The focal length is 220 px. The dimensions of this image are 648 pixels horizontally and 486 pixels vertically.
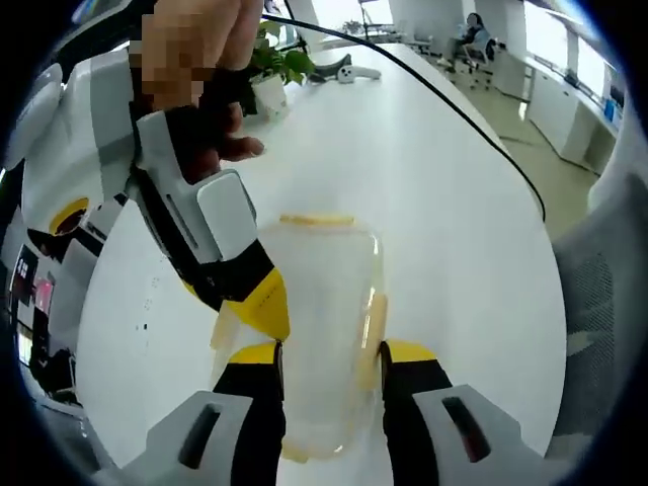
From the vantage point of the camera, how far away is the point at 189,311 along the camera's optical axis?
0.774 feet

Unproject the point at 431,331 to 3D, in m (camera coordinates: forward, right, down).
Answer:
(0.169, 0.093, 0.080)

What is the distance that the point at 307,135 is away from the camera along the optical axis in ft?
1.250

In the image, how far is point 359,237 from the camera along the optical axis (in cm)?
23.7

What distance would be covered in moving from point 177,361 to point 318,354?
0.658ft

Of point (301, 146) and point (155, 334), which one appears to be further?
point (301, 146)

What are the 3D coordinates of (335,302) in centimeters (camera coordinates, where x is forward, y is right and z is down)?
(20.6, 0.6, 5.7)

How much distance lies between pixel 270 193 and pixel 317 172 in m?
0.077

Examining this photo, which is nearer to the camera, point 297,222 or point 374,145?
point 297,222

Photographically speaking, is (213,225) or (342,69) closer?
(213,225)

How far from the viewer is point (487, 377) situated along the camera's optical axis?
129 mm

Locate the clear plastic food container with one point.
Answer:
(325,334)

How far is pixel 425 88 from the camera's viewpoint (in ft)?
1.387

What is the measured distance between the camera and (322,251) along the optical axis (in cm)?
23.9

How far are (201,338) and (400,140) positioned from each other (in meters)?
0.411

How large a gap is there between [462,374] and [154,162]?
0.819 ft

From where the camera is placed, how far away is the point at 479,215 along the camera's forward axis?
0.214 m

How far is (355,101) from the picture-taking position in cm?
42.8
